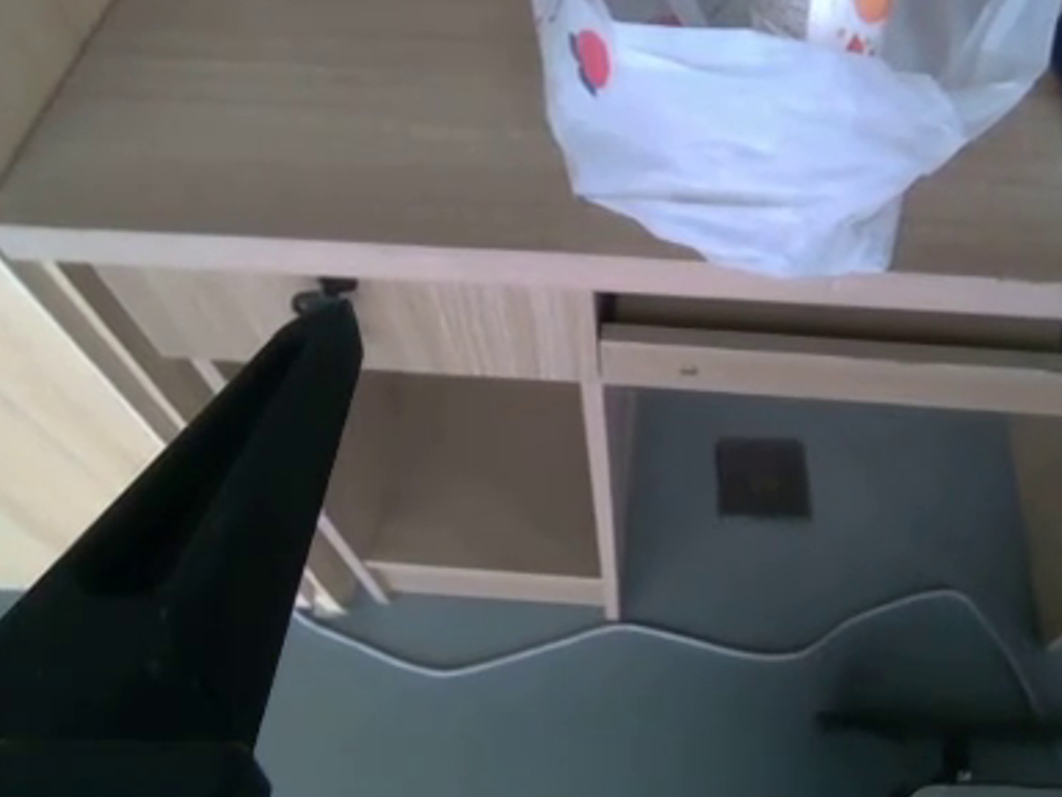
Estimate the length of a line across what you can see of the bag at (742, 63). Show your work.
Physical size ≈ 26.2 cm
Opposite edges: (544, 63), (1046, 63)
Size in the image = 1046 − 544 = 502 px
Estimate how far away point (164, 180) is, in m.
0.489
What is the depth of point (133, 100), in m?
0.525
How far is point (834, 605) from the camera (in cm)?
108.5
